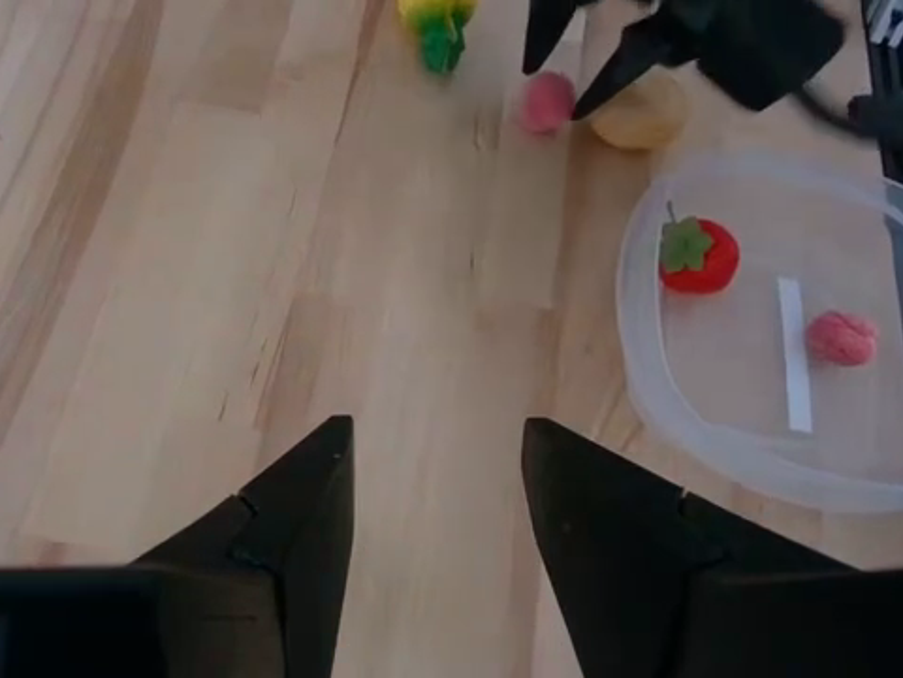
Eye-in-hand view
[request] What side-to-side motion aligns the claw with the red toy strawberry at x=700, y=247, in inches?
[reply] 5.9 inches right to line up with the red toy strawberry at x=700, y=247.
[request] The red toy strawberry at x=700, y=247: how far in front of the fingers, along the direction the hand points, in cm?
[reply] 21.0 centimetres along the approach axis.
